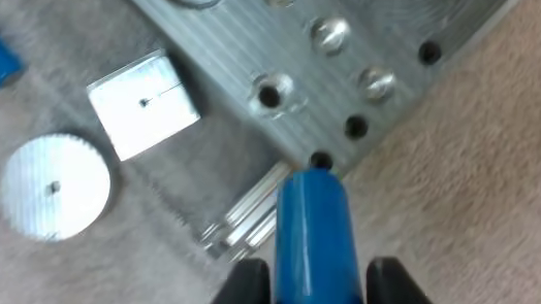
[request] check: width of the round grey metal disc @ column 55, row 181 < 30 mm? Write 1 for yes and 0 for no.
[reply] 0
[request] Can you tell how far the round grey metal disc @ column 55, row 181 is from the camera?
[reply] 302 mm.
